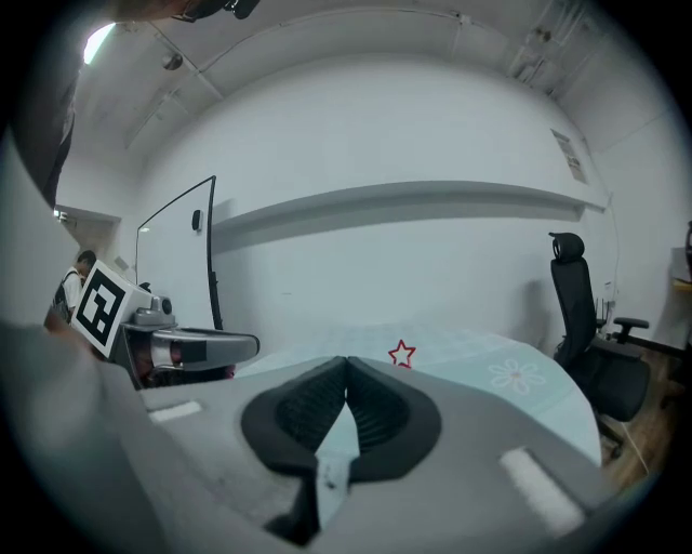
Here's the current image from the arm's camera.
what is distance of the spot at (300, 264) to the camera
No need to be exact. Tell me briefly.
Roughly 947 millimetres.
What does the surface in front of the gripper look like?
It is a table with a pale blue-green covering that has a flower pattern on it.
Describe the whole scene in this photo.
A fisheye view looks past a gripper's dark jaws toward a pale table with a red star outline, in a room with white walls. A black office chair stands on the right and a whiteboard stands on the left. A person is partly visible in the background at the far left, near a white block with a black square marker.
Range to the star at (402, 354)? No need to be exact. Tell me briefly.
Somewhere near 222 millimetres.
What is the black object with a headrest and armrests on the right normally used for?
Sitting on
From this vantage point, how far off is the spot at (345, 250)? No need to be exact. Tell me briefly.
Close to 916 millimetres.
